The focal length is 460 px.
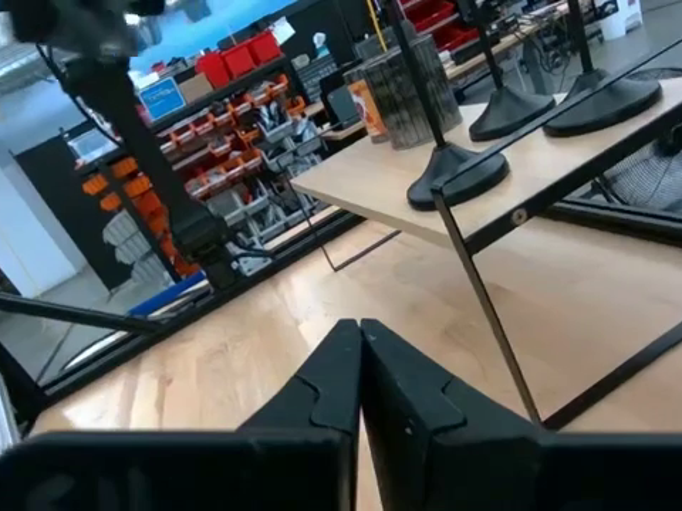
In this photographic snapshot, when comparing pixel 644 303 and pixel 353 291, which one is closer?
pixel 644 303

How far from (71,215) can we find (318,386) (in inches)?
184.86

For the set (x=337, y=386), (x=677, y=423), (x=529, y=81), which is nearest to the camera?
(x=337, y=386)

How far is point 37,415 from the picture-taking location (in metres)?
0.69

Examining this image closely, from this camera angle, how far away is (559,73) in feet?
10.17

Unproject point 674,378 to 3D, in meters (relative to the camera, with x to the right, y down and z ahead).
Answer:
(0.206, 0.076, 0.296)

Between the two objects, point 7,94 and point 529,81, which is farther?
point 7,94

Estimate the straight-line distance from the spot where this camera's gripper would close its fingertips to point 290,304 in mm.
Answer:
537

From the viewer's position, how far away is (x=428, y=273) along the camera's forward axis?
54.4 centimetres

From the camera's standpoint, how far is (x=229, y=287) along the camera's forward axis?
2.494 feet

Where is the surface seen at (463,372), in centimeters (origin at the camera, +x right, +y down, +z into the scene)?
(9.9, 9.6, 37.9)

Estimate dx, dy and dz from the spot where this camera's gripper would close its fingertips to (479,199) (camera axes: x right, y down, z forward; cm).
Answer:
(8.0, -5.3, 17.4)

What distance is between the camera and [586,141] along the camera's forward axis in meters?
0.29

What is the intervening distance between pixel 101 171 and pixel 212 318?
2.22m

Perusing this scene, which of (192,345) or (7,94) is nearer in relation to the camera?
(192,345)

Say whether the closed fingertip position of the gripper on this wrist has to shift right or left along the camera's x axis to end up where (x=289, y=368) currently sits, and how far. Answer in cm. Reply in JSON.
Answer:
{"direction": "left", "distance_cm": 6.1}

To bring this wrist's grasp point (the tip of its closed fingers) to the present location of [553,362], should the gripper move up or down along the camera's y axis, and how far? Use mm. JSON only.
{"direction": "down", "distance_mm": 60}

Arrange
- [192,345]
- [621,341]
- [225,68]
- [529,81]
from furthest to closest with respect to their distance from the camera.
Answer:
[529,81], [225,68], [192,345], [621,341]

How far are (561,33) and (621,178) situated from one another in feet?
6.08

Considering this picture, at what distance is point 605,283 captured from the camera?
0.40 metres

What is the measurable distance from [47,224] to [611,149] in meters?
5.17

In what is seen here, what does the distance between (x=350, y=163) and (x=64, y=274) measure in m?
4.93

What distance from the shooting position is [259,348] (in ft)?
1.86

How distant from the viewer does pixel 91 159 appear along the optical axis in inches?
98.50

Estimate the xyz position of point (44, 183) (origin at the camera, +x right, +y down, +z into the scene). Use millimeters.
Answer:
(-2654, -642, 3900)

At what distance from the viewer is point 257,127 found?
2.28m

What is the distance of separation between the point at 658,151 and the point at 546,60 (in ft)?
5.09
